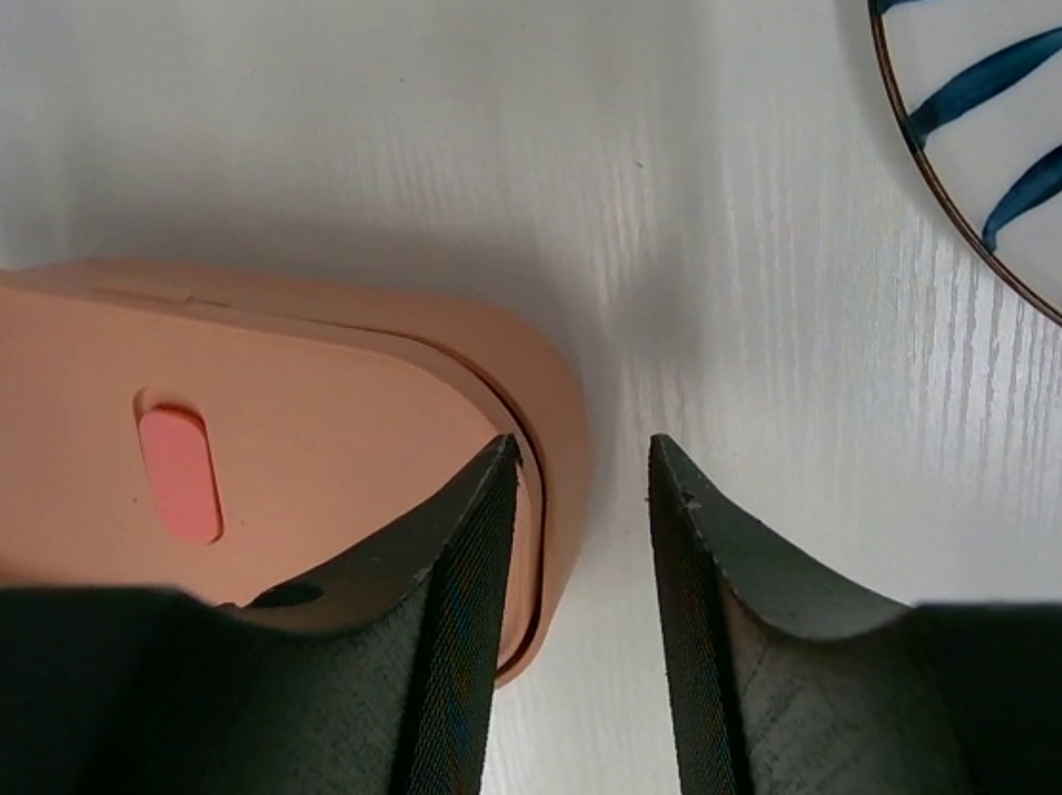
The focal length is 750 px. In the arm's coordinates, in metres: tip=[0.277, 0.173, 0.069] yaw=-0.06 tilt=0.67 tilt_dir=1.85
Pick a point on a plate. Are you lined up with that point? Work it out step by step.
Plate: pixel (1055, 109)
Spot straight below the gripper: (633, 369)
Gap right in the image ≈ 0.090 m
Gap up in the image ≈ 0.067 m
Image right, in the arm's axes = (cos(yaw), sin(yaw)) = (cos(-0.06), sin(-0.06)) = (0.998, -0.060)
Image up, in the arm's axes = (-sin(yaw), cos(yaw)) = (0.060, 0.998)
Move = gap right * image right + gap up * image up = 0.090 * (0.998, -0.060) + 0.067 * (0.060, 0.998) = (0.094, 0.061) m
New position = tip + move = (0.277, 0.173) + (0.094, 0.061) = (0.371, 0.234) m
Distance to move = sqrt(0.094^2 + 0.061^2) = 0.112 m
Lined up (within 0.02 m)? 0.112 >= 0.02, so no
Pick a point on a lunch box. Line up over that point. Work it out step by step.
Lunch box: pixel (330, 395)
Spot straight below the gripper: (633, 369)
Gap right in the image ≈ -0.060 m
Gap up in the image ≈ 0.002 m
Image right, in the arm's axes = (cos(yaw), sin(yaw)) = (cos(-0.06), sin(-0.06)) = (0.998, -0.060)
Image up, in the arm's axes = (-sin(yaw), cos(yaw)) = (0.060, 0.998)
Move = gap right * image right + gap up * image up = -0.060 * (0.998, -0.060) + 0.002 * (0.060, 0.998) = (-0.060, 0.006) m
New position = tip + move = (0.277, 0.173) + (-0.060, 0.006) = (0.217, 0.179) m
Distance to move = sqrt((-0.060)^2 + 0.006^2) = 0.060 m
Lined up before moving (within 0.02 m)? 0.060 >= 0.02, so no
